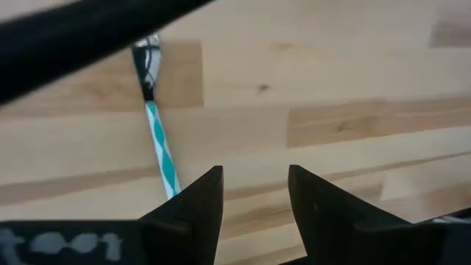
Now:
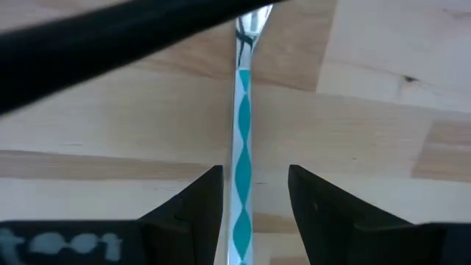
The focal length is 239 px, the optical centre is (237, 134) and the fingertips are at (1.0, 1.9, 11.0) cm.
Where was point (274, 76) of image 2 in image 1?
[172, 102]
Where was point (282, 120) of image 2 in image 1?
[186, 129]
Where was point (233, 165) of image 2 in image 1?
[160, 163]
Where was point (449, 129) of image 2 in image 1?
[300, 114]
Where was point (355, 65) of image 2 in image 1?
[226, 85]
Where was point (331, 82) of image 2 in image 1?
[213, 98]
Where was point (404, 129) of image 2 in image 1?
[271, 119]
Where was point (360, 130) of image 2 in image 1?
[241, 125]
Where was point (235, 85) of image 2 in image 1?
[146, 113]
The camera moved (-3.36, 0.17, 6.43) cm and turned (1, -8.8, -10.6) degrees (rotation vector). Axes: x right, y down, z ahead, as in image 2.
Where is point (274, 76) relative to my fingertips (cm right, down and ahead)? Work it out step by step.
In image 1: (172, 102)
Lens distortion: small
Corrected for the turn = (172, 102) rotated by (-1, 8.8, 10.6) degrees = (216, 99)
Disparity in x = 216 − 274 = -58 px
Pixels from centre = 216 − 237 = -21 px
Depth = (focal length × move right − pixels from centre × move ahead) ÷ disparity = (239 × (-3.36) − (-21) × 6.43) ÷ (-58) = (-803.04 − (-135.03)) ÷ (-58) = -668.01 ÷ (-58) = 11.5 cm
Right of the camera = (x − centre x) × depth ÷ focal length = (274 − 237) × 11.5 ÷ 239 = 1.8 cm
Down from the camera = (y − centre y) × depth ÷ focal length = (76 − 134) × 11.5 ÷ 239 = -2.8 cm
Offset = (right, down, depth) − fingertips = (1.8, -2.8, 11.5) − (1.0, 1.9, 11.0) = (0.8, -4.7, 0.5) cm
Between the fingers? no
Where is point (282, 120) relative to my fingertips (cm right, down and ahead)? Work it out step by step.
In image 1: (186, 129)
Lens distortion: small
Corrected for the turn = (186, 129) rotated by (-1, 8.8, 10.6) degrees = (225, 127)
Disparity in x = 225 − 282 = -57 px
Pixels from centre = 225 − 237 = -12 px
Depth = (focal length × move right − pixels from centre × move ahead) ÷ disparity = (239 × (-3.36) − (-12) × 6.43) ÷ (-57) = (-803.04 − (-77.16)) ÷ (-57) = -725.88 ÷ (-57) = 12.7 cm
Right of the camera = (x − centre x) × depth ÷ focal length = (282 − 237) × 12.7 ÷ 239 = 2.4 cm
Down from the camera = (y − centre y) × depth ÷ focal length = (120 − 134) × 12.7 ÷ 239 = -0.7 cm
Offset = (right, down, depth) − fingertips = (2.4, -0.7, 12.7) − (1.0, 1.9, 11.0) = (1.4, -2.6, 1.7) cm
Between the fingers? no
